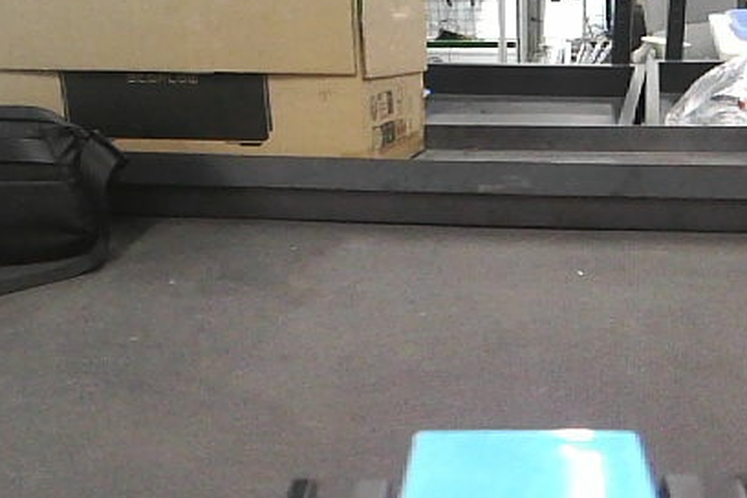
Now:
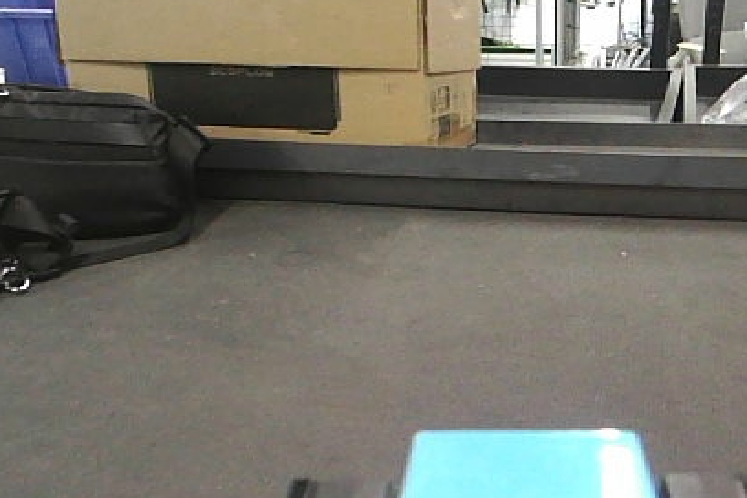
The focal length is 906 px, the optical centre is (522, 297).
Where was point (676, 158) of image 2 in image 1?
[635, 166]
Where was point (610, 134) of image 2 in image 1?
[567, 139]
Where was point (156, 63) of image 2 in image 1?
[69, 71]
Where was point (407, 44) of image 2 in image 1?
[342, 47]
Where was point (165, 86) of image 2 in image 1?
[79, 97]
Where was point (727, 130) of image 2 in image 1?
[690, 132]
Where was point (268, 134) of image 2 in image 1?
[193, 146]
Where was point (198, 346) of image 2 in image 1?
[102, 393]
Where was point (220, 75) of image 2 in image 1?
[139, 83]
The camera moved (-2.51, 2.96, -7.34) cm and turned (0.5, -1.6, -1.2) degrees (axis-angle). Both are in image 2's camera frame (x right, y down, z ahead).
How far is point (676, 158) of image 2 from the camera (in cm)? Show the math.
In image 1: (635, 166)
Lens distortion: small
Without the rotation = (635, 166) rotated by (-0.5, 1.6, 1.2) degrees = (663, 176)
Parallax in y = 176 − 158 = 18 px
Pixels from centre = 176 − 297 = -121 px
Depth = (focal length × move down − pixels from centre × move ahead) ÷ parallax = (906 × 2.96 − (-121) × (-7.34)) ÷ 18 = (2681.76 − 888.14) ÷ 18 = 1793.62 ÷ 18 = 99.6 cm
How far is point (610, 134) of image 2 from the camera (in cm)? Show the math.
In image 1: (567, 139)
Lens distortion: small
Without the rotation = (567, 139) rotated by (-0.5, 1.6, 1.2) degrees = (596, 148)
Parallax in x = 596 − 610 = -14 px
Pixels from centre = 596 − 522 = 74 px
Depth = (focal length × move right − pixels from centre × move ahead) ÷ parallax = (906 × (-2.51) − 74 × (-7.34)) ÷ (-14) = (-2274.06 − (-543.16)) ÷ (-14) = -1730.9 ÷ (-14) = 123.6 cm
